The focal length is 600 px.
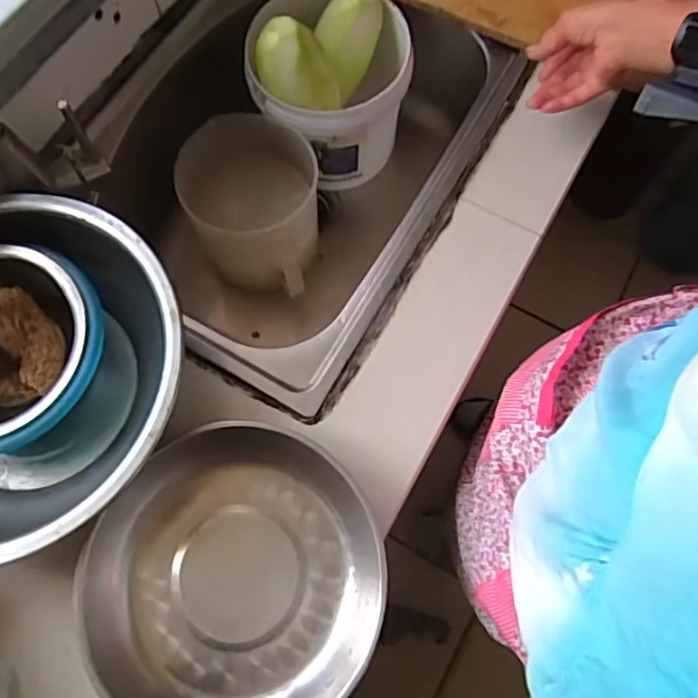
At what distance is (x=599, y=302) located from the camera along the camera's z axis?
153.6cm

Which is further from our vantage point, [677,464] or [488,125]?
[488,125]

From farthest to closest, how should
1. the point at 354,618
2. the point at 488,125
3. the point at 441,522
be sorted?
the point at 441,522 > the point at 488,125 > the point at 354,618

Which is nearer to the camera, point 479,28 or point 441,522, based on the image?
point 479,28

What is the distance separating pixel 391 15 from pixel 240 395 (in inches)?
19.34

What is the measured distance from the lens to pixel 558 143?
2.218ft

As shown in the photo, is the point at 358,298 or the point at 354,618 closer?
the point at 354,618

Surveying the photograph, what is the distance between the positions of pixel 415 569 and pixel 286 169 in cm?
92.0

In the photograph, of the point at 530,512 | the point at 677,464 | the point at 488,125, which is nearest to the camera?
the point at 677,464

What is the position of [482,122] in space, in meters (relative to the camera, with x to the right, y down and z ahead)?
(0.153, -0.261, 0.683)

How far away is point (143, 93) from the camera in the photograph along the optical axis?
0.70m

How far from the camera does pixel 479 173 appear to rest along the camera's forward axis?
2.175 ft

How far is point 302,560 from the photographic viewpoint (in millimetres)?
543

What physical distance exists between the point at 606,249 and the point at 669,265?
0.15m

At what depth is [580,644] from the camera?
26.2 cm

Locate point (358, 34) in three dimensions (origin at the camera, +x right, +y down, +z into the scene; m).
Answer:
(0.011, -0.381, 0.713)

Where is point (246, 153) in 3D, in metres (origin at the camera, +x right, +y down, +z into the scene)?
(-0.128, -0.246, 0.742)

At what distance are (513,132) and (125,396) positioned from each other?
1.670 ft

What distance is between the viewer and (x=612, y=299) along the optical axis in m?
1.53

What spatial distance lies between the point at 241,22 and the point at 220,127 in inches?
7.68

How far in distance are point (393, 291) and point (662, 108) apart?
0.924 ft

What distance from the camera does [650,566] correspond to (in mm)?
238

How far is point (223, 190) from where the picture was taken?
2.477ft
